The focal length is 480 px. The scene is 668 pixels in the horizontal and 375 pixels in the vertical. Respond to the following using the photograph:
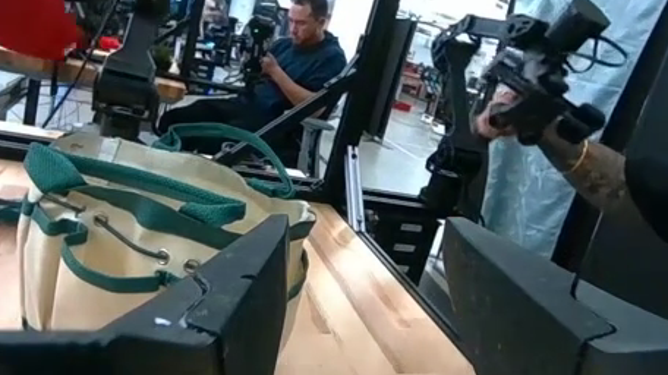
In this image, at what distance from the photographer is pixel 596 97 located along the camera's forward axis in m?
2.03

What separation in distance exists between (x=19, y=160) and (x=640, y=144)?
2113mm

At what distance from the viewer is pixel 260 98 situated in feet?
6.37

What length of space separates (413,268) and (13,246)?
0.66 m

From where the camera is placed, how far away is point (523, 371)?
0.242 feet

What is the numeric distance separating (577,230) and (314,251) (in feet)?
6.08

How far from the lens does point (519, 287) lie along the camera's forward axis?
7.3 centimetres

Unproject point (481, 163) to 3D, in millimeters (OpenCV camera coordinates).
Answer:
(281, -47, 912)

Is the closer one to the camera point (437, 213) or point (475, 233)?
point (475, 233)

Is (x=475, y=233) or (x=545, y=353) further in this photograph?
(x=475, y=233)

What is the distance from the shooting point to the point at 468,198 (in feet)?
3.11

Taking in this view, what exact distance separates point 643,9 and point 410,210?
161.0 centimetres

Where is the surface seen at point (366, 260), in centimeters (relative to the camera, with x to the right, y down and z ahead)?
(4.4, 9.7, 64.9)

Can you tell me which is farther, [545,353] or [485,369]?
[485,369]

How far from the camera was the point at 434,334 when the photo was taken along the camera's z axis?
1.699 feet

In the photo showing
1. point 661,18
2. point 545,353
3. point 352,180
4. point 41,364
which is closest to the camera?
point 41,364

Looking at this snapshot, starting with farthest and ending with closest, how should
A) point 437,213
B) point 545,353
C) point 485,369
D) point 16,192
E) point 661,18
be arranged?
point 661,18, point 437,213, point 16,192, point 485,369, point 545,353

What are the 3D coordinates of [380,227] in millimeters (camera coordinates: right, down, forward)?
(82, 72, 865)

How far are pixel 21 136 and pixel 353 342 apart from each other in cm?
55.4

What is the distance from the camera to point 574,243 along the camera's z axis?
7.012 feet

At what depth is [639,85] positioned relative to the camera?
1.92 metres

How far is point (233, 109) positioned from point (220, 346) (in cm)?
192.1

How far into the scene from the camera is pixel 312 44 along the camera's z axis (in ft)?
7.00
